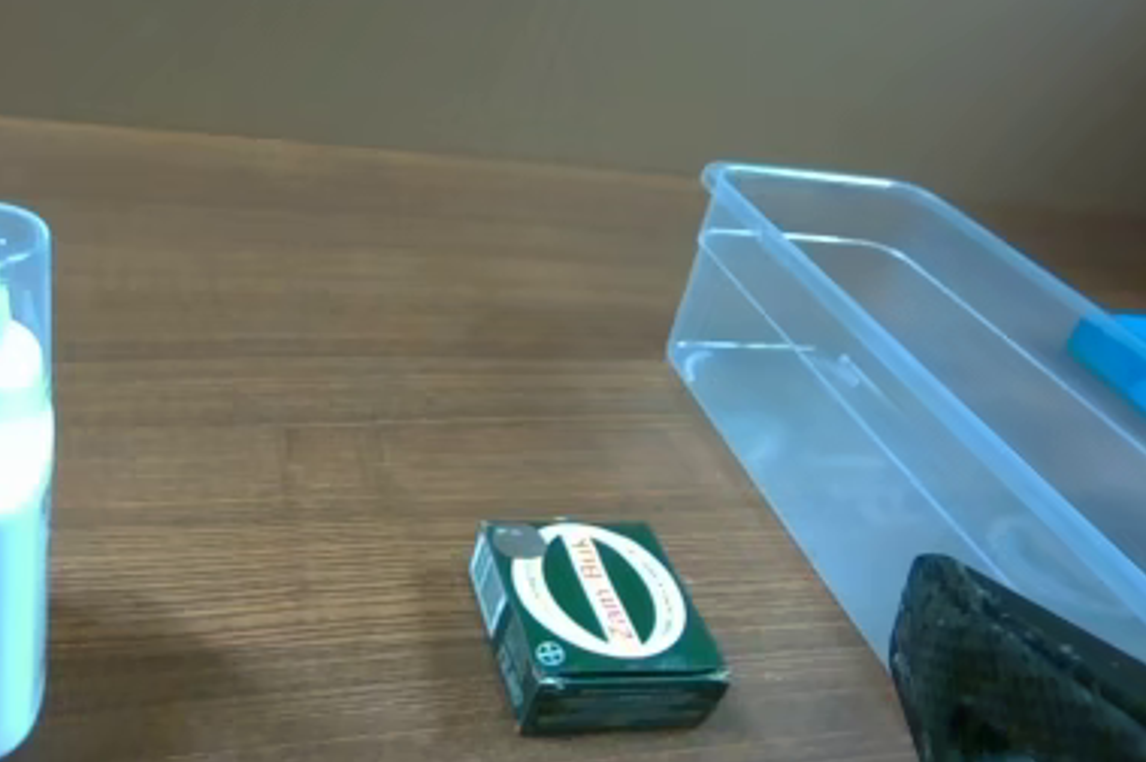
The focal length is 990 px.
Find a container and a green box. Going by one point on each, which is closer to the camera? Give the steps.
Container: at (920, 424), depth ≈ 32.6 cm
Green box: at (597, 633), depth ≈ 29.1 cm
Compare the depths: 29.1 < 32.6
Closer: green box
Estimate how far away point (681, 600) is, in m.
0.310
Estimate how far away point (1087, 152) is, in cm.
78.4
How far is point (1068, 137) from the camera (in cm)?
76.9
